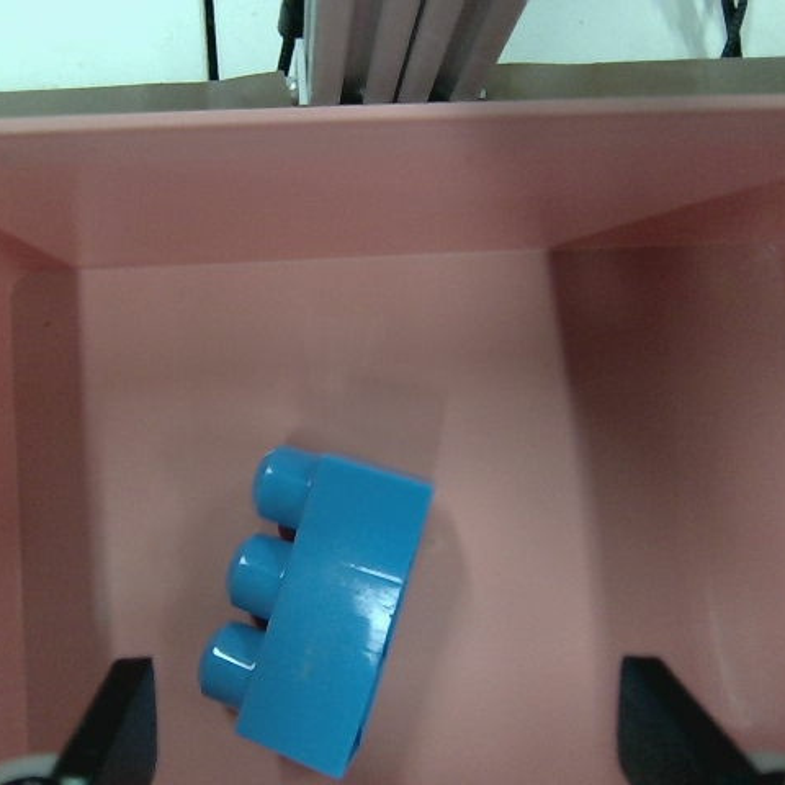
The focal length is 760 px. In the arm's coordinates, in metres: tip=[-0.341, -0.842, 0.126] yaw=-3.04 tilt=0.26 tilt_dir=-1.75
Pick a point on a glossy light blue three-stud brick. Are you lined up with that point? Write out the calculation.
Glossy light blue three-stud brick: pixel (300, 677)
Where the gripper would land: (358, 611)
Offset right in the image ≈ -0.019 m
Offset up in the image ≈ -0.020 m
Image right, in the arm's axes = (cos(yaw), sin(yaw)) = (cos(-3.04), sin(-3.04)) = (-0.995, -0.101)
Image up, in the arm's axes = (-sin(yaw), cos(yaw)) = (0.101, -0.995)
Move = offset right × image right + offset up × image up = -0.019 × (-0.995, -0.101) + (-0.020) × (0.101, -0.995) = (0.017, 0.022) m
Goal = tip + move = (-0.341, -0.842) + (0.017, 0.022) = (-0.324, -0.820) m
Distance to move = √(0.017² + 0.022²) = 0.028 m
Lined up (within 0.02 m)? 0.028 ≥ 0.02, so no
